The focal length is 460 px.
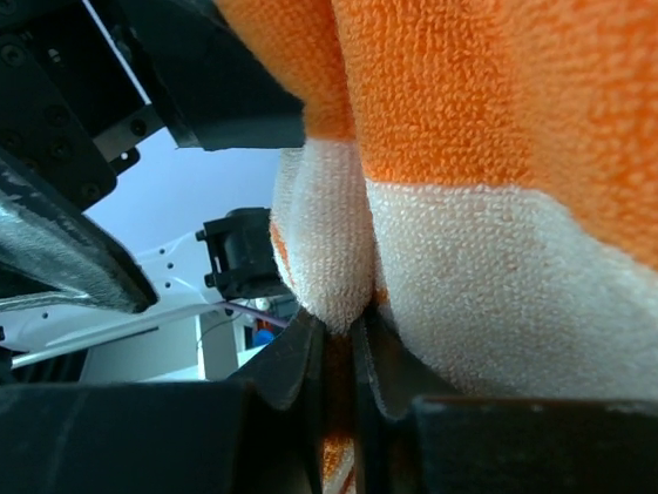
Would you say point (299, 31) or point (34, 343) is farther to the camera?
point (34, 343)

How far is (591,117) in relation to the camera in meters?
0.06

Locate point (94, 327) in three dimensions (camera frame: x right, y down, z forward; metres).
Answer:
(-0.224, 0.077, 0.445)

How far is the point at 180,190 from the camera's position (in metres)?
0.75

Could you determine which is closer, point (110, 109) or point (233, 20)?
point (233, 20)

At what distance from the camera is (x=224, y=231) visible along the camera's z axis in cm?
45.0

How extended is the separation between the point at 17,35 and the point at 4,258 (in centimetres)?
6.3

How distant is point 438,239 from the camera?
8.5cm

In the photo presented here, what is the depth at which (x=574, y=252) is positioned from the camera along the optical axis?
70mm

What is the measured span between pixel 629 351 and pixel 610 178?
0.03m

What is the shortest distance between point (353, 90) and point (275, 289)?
15.13 inches

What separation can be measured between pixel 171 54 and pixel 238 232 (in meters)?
0.33

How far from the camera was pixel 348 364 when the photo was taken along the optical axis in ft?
0.37

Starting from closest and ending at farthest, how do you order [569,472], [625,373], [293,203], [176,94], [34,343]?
1. [569,472]
2. [625,373]
3. [293,203]
4. [176,94]
5. [34,343]

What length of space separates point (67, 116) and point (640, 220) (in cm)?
14.5

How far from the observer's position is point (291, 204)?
0.12 m

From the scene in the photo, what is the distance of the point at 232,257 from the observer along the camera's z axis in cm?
44.3

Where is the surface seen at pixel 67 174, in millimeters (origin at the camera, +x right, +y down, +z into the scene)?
(-77, -21, 137)

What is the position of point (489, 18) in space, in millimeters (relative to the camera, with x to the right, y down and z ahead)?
(23, -33, 66)

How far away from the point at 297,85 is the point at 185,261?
0.37 m

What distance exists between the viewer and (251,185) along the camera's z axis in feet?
2.52

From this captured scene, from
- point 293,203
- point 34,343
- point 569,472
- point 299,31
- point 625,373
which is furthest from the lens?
point 34,343
